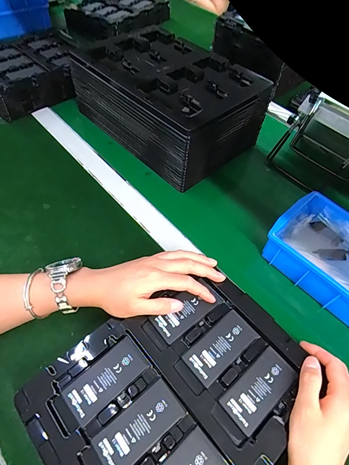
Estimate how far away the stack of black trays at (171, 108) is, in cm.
58.5
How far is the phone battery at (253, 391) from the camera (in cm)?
31.4
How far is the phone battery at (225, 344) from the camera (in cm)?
33.7
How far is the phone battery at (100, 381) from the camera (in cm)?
31.2
